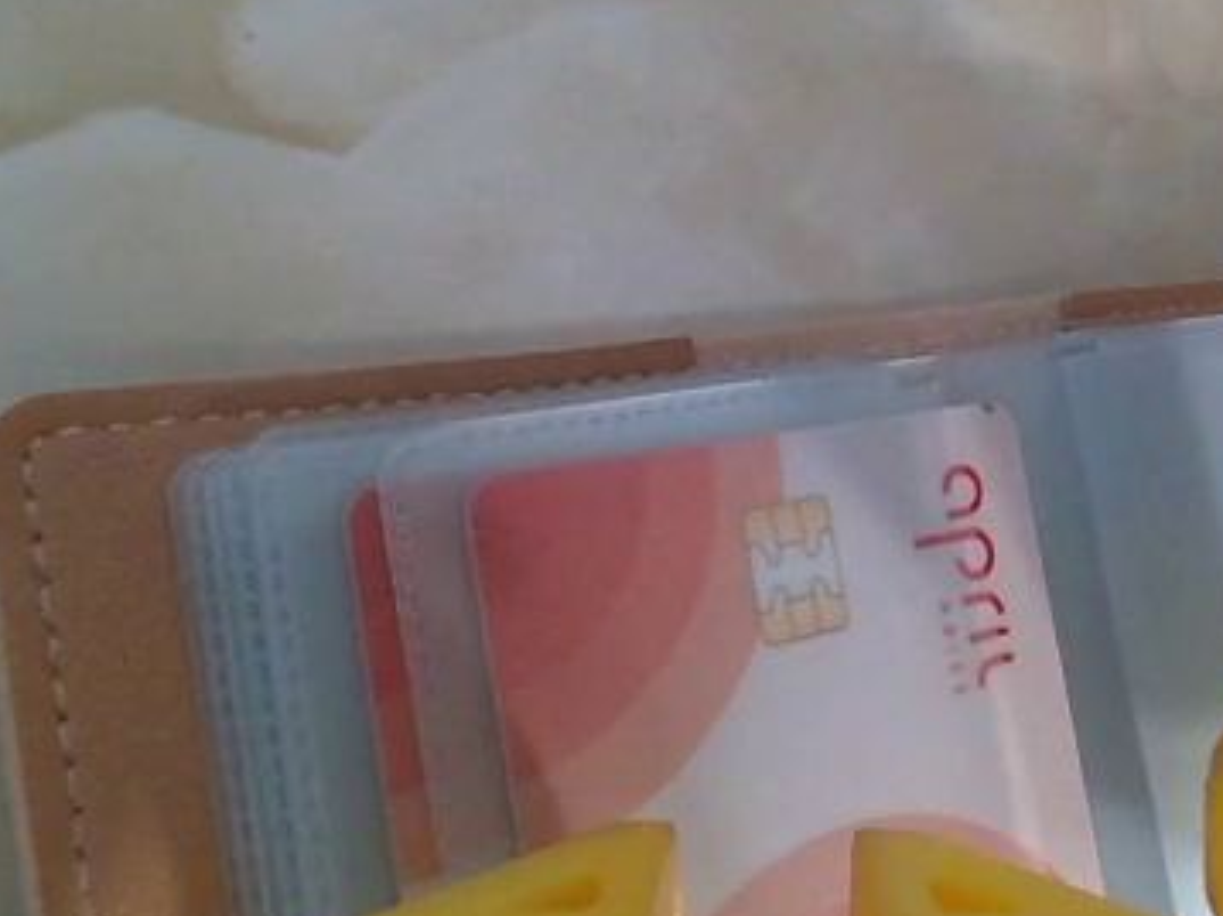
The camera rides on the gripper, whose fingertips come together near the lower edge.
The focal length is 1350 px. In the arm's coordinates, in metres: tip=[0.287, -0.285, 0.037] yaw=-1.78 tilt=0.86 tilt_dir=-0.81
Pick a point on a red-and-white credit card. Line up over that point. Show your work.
Red-and-white credit card: pixel (780, 603)
Where the gripper would land: (694, 879)
Offset right in the image ≈ 0.008 m
Offset up in the image ≈ 0.021 m
Image right, in the arm's axes = (cos(yaw), sin(yaw)) = (cos(-1.78), sin(-1.78)) = (-0.208, -0.978)
Image up, in the arm's axes = (-sin(yaw), cos(yaw)) = (0.978, -0.208)
Move = offset right × image right + offset up × image up = 0.008 × (-0.208, -0.978) + 0.021 × (0.978, -0.208) = (0.019, -0.012) m
New position = tip + move = (0.287, -0.285) + (0.019, -0.012) = (0.306, -0.297) m
Length of the move = √(0.019² + (-0.012)²) = 0.022 m
Lined up before the move (within 0.02 m)? 0.022 ≥ 0.02, so no
